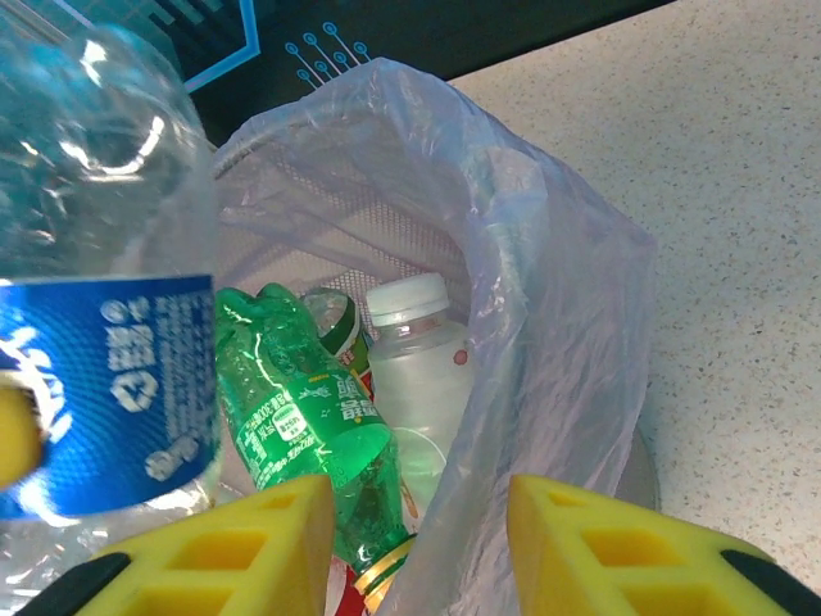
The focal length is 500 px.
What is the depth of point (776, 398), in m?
0.312
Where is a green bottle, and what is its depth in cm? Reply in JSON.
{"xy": [302, 411], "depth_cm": 20.5}
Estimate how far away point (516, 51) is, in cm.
58.7
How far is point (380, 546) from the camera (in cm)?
19.9
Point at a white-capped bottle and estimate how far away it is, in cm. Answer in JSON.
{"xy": [417, 361], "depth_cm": 23.5}
